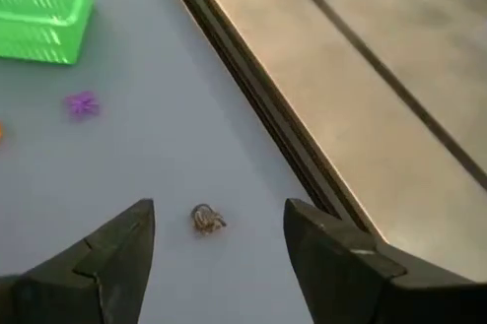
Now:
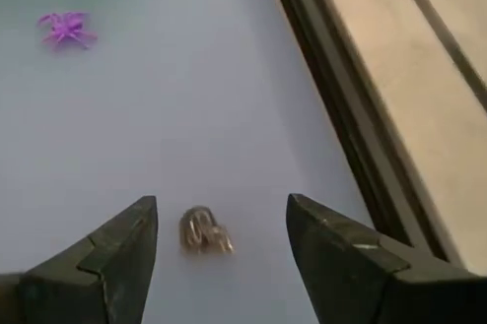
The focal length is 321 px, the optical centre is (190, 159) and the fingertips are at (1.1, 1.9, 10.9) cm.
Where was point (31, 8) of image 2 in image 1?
[50, 92]
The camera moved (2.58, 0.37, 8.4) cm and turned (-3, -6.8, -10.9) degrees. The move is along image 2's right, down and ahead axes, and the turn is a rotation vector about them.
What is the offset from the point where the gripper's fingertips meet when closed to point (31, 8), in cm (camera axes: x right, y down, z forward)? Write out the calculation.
Match in image 1: (50, 92)
Lens distortion: small
Without the rotation = (50, 92) rotated by (3, 6.8, 10.9) degrees = (108, 56)
Shift in x = 108 − 31 = 77 px
Pixels from centre = 108 − 190 = -82 px
Depth = (focal length × move right − pixels from centre × move ahead) / shift = (321 × 2.58 − (-82) × 8.4) / 77 = (828.18 − (-688.8)) / 77 = 1516.98 / 77 = 19.7 cm
Right of the camera ≈ -9.9 cm
Down from the camera ≈ -9.4 cm
From the fingertips = (right, down, depth) − fingertips = (-9.9, -9.4, 19.7) − (1.1, 1.9, 10.9) = (-11.0, -11.3, 8.8) cm
Between the fingers? no
